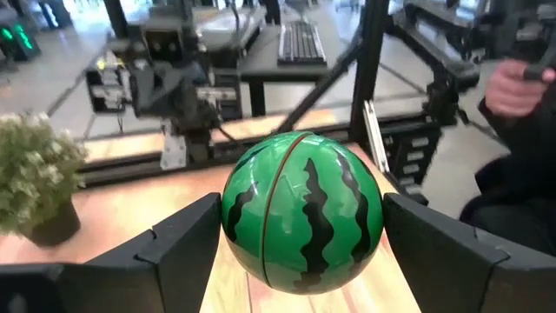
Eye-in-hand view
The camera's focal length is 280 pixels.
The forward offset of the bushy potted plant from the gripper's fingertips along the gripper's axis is 23.1 cm.
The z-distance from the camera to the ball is 8.5 cm.
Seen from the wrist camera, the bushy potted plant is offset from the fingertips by 32.0 cm left.
